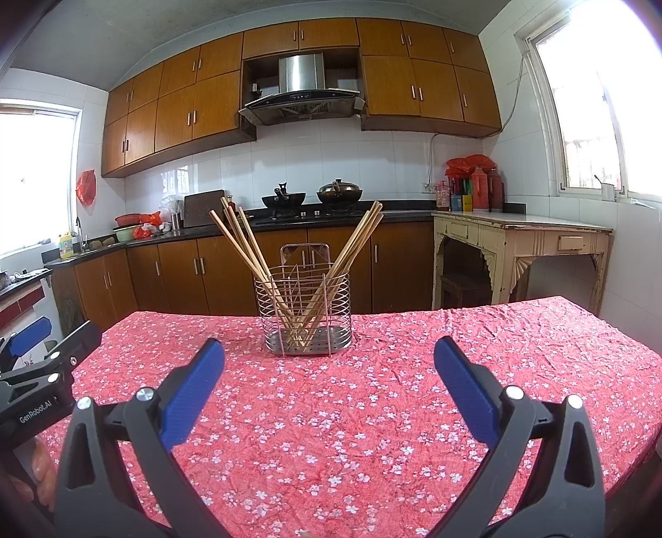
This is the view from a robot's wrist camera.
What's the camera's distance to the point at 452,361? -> It's 9 cm away.
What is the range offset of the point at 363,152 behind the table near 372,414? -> Roughly 161 cm farther from the camera.
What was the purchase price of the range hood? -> The photo cannot tell.
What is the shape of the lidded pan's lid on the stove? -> Round and domed.
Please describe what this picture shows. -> The picture shows a kitchen with brown cabinets and a range hood, viewed across a table with a floral cloth on which a wire basket holds wooden chopsticks, with dark gripper jaws with blue pads in the foreground.
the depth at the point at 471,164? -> 166 cm or so.
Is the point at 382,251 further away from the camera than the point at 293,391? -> Yes
